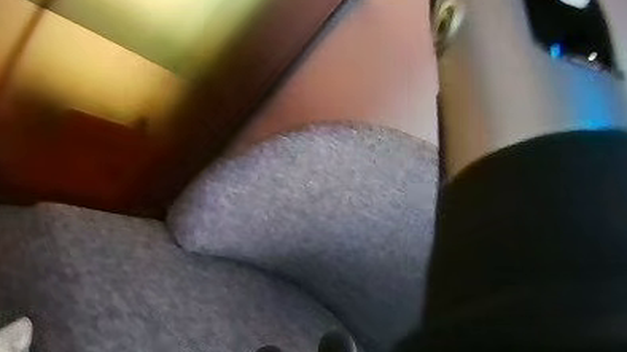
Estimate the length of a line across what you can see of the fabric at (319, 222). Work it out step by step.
Physical span ≈ 28.0 cm
Edges: (287, 277), (375, 128)
Span in pixels = √((375 - 287)² + (277 - 128)²) = 173 px
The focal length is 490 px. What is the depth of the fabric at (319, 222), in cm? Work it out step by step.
Distance = focal length × physical span / span in pixels = 490 × 28.0 / 173 = 79.3 cm
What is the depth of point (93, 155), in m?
1.060
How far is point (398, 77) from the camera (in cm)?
110.1
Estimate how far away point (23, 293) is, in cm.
49.9
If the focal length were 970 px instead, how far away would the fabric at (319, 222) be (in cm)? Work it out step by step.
Distance = focal length × physical span / span in pixels = 970 × 28.0 / 173 = 157.0 cm
